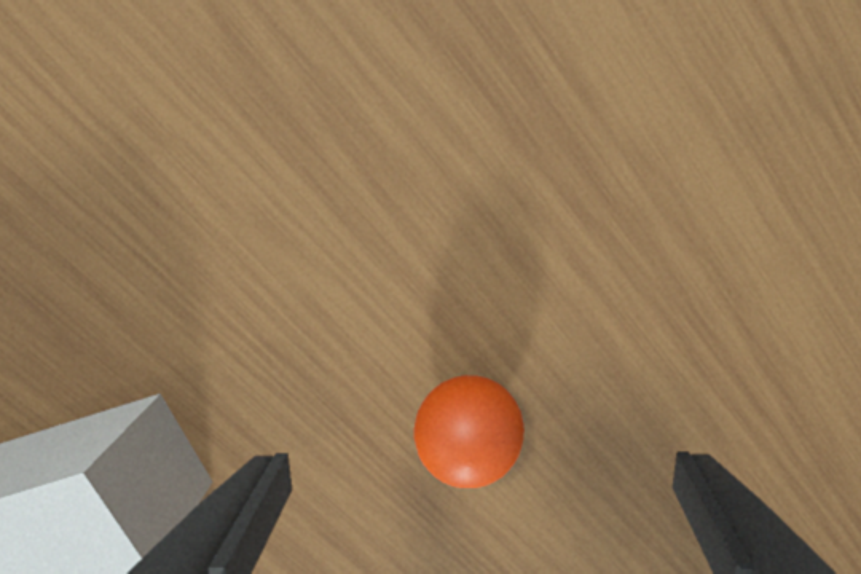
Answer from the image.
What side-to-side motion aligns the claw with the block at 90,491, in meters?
0.11 m to the left, more or less.
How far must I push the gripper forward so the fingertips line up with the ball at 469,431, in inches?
2 in from the fingertips.
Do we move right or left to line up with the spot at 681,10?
Confirmed: right.
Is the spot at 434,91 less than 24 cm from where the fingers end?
Yes
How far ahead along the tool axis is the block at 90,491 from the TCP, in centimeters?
4 cm more.
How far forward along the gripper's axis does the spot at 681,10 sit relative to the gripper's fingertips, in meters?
About 0.08 m, forward only.
